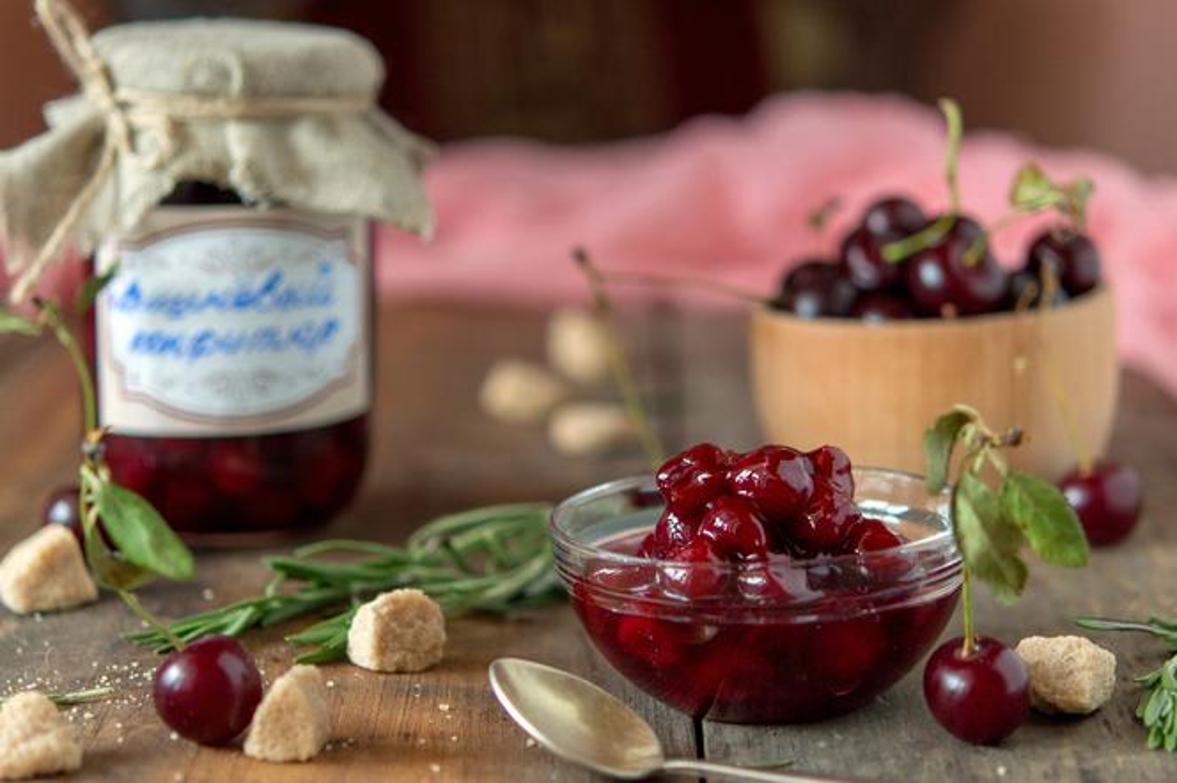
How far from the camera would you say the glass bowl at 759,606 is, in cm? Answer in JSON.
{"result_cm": 58.6}
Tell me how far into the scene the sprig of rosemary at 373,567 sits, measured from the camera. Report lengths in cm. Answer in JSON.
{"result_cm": 70.7}
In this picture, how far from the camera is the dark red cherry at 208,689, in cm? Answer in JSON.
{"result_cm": 59.8}
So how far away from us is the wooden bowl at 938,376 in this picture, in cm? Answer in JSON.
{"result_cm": 75.3}
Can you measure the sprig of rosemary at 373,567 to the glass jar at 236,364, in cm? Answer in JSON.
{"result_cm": 7.0}
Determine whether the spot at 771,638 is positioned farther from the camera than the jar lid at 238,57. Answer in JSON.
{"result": false}
